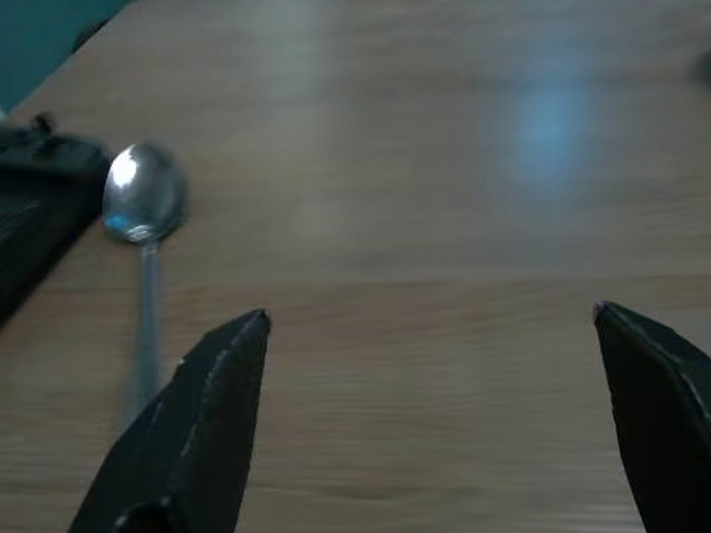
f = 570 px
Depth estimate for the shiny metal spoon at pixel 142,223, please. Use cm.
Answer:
28.8
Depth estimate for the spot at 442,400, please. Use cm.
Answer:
19.8
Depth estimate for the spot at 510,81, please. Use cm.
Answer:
35.9
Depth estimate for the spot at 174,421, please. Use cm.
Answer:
7.5
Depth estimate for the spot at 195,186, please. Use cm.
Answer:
31.9
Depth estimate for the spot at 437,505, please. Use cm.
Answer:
17.3
